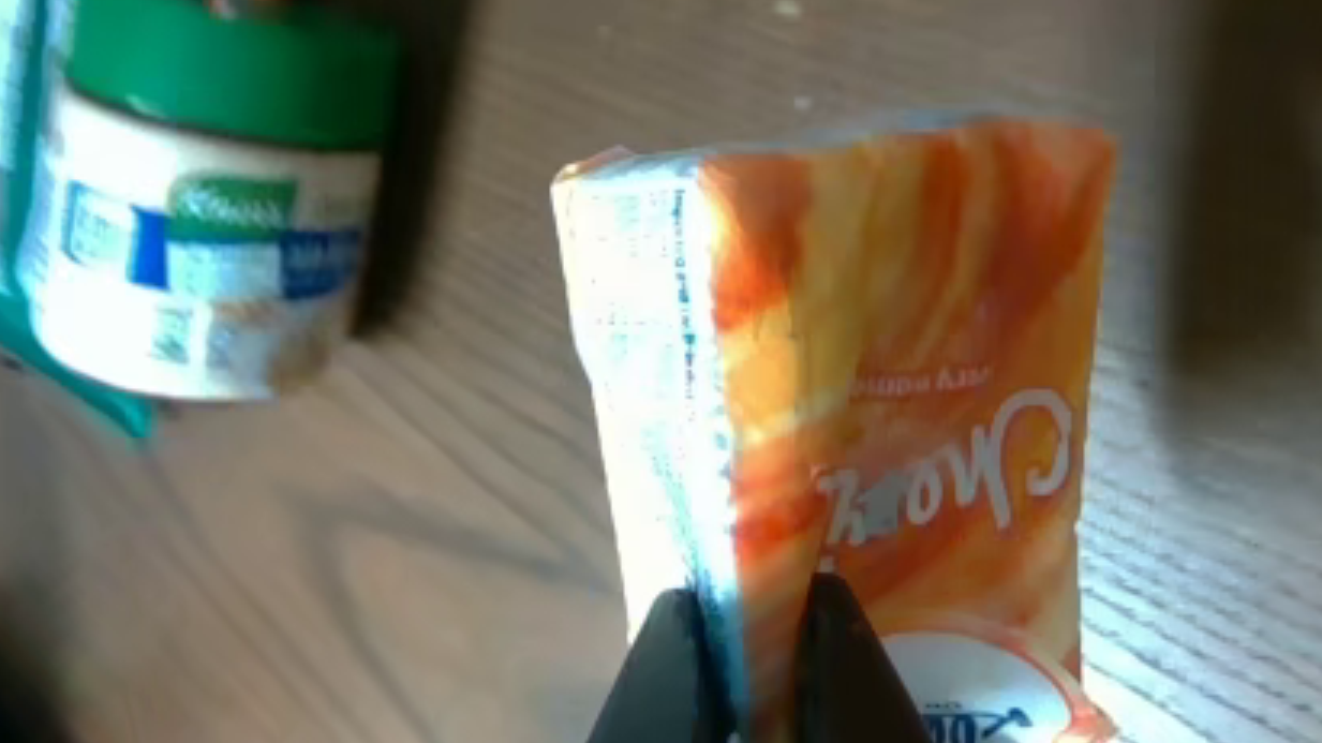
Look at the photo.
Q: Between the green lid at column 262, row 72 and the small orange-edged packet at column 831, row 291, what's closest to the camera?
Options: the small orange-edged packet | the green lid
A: the small orange-edged packet
